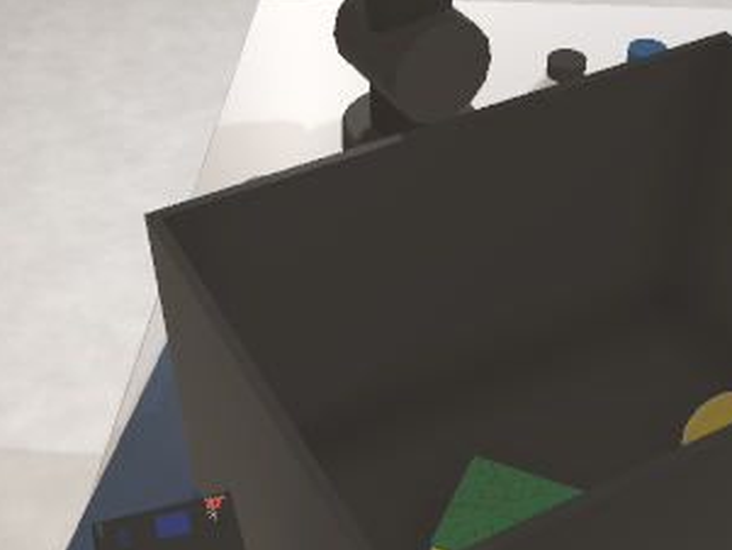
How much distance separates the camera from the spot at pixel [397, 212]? From the viewpoint of this photo, the spot at pixel [397, 212] is 67.6 centimeters away.
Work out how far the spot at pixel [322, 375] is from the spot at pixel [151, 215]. In the real scene, the spot at pixel [322, 375] and the spot at pixel [151, 215] are separated by 17.9 centimeters, point to point.
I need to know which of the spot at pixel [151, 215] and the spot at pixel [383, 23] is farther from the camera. For the spot at pixel [151, 215] versus the spot at pixel [383, 23], the deeper object is the spot at pixel [383, 23].
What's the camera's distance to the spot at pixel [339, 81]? The spot at pixel [339, 81] sits 110.9 centimeters from the camera.
